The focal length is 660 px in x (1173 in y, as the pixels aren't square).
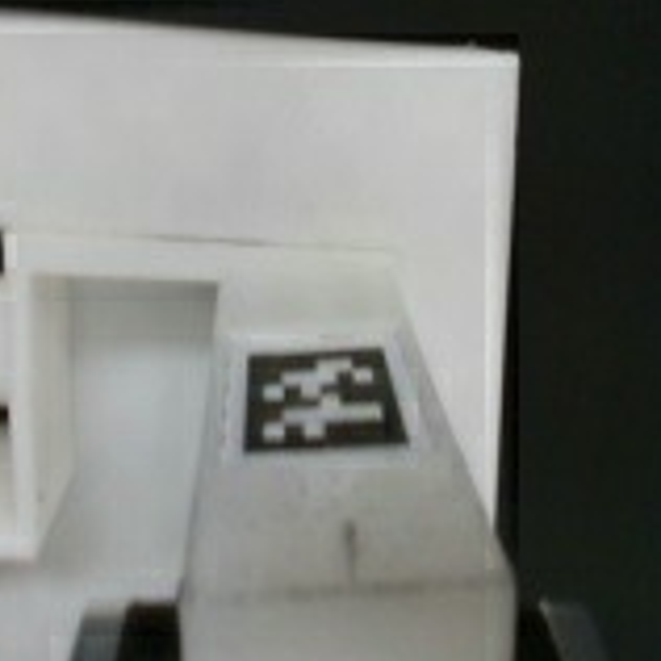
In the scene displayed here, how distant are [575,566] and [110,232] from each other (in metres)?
0.119

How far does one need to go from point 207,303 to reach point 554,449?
0.085 meters

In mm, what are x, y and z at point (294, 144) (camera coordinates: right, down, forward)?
(-6, -19, 119)

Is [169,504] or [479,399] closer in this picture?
[479,399]

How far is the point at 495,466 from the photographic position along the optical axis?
133 millimetres

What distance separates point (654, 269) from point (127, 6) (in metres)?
0.124

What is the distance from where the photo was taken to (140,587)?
0.516 ft

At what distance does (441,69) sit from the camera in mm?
120

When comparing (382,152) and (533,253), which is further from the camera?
(533,253)

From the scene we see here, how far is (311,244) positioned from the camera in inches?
4.82

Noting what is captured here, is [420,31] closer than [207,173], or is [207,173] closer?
[207,173]

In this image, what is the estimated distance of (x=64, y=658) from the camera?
0.516ft

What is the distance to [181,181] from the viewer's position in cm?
11.8

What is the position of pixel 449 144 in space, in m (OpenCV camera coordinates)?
(0.022, -0.019, 0.122)

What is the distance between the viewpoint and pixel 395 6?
0.144 m

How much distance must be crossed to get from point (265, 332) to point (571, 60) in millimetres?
90

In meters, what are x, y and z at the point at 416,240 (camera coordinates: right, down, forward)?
(0.016, -0.009, 0.124)

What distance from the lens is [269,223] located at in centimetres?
12.1

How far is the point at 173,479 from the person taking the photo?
0.154 meters

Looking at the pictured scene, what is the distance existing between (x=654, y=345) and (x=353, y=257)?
3.21 inches
